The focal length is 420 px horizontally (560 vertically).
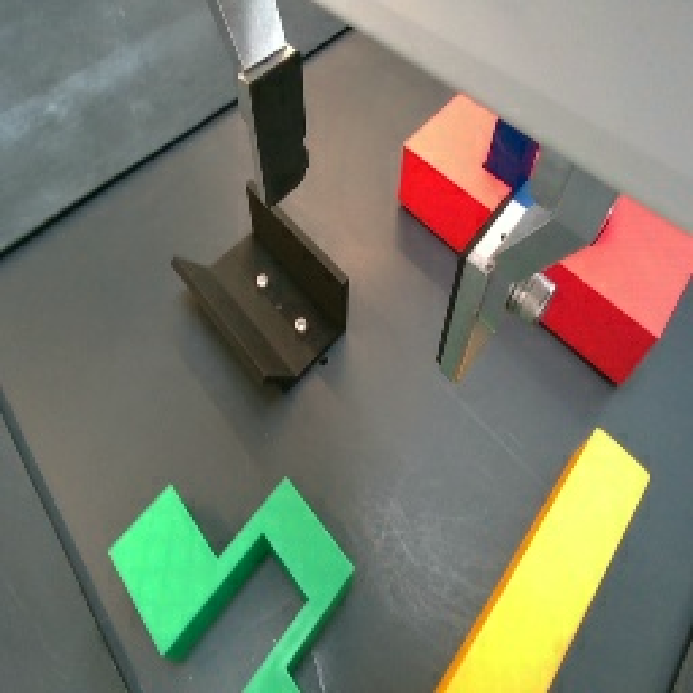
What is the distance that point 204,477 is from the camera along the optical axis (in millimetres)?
303

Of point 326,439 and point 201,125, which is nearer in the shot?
point 326,439

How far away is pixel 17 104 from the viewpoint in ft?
1.282

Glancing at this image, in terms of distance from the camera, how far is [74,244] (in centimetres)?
40.3

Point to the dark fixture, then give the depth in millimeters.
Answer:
(266, 293), 367 millimeters

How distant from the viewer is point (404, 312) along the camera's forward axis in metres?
0.367

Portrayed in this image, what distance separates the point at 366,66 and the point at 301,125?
1.364ft

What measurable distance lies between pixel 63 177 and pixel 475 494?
437 mm

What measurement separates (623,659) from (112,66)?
569mm

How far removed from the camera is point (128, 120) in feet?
1.446

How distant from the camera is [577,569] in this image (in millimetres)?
241

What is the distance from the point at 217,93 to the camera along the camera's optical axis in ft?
1.589

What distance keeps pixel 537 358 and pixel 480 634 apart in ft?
0.604

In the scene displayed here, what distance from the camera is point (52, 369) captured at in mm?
342

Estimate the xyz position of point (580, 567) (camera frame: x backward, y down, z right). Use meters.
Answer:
(-0.242, 0.096, 0.140)

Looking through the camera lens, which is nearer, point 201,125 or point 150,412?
point 150,412

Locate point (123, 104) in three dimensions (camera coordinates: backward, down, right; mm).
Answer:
(-437, -190, -225)

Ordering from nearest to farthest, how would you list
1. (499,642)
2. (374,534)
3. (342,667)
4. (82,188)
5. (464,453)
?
(499,642) < (342,667) < (374,534) < (464,453) < (82,188)
